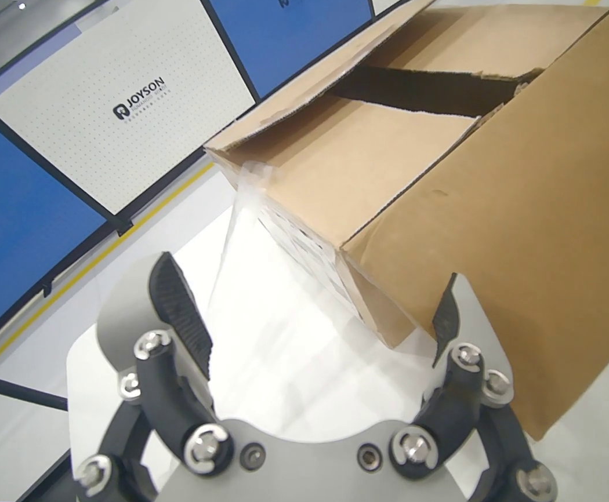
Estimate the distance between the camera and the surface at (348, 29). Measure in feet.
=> 9 ft
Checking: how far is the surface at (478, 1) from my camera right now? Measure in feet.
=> 8 ft
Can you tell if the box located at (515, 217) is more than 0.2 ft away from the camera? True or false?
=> true
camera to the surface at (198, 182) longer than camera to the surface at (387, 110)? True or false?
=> true
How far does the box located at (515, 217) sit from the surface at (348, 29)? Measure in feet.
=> 11 ft
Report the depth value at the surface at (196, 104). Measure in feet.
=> 7 ft
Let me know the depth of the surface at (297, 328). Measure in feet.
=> 1 ft
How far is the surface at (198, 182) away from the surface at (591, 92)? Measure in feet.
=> 8 ft
